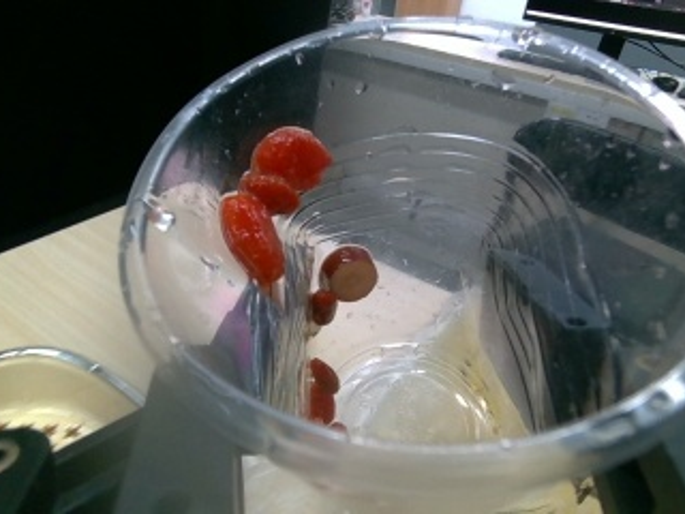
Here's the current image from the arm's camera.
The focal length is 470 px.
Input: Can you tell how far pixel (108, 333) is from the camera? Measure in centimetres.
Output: 43.4 cm
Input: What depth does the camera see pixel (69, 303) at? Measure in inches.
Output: 18.2 in
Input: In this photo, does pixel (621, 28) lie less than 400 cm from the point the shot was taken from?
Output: yes
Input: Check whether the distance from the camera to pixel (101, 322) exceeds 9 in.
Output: yes
